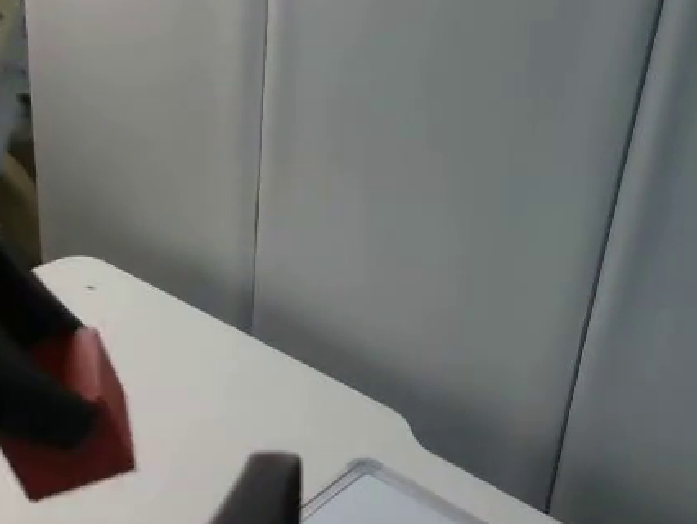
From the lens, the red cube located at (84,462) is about 44.9 centimeters away.
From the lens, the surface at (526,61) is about 81.2 centimeters away.
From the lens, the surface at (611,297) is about 83.0 centimeters away.
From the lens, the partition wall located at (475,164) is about 87.6 centimeters away.
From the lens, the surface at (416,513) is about 83.8 centimeters away.
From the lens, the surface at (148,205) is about 119.6 centimeters away.
